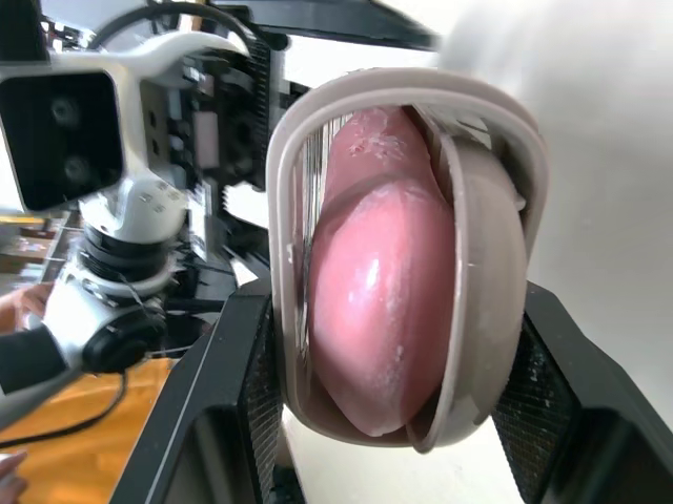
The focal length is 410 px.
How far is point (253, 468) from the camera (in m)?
0.06
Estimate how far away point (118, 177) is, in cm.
14.6
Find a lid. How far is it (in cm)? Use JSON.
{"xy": [482, 139], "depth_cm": 6.6}
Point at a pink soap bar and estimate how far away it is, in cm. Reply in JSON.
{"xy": [384, 242], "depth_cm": 5.7}
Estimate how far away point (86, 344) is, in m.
0.29
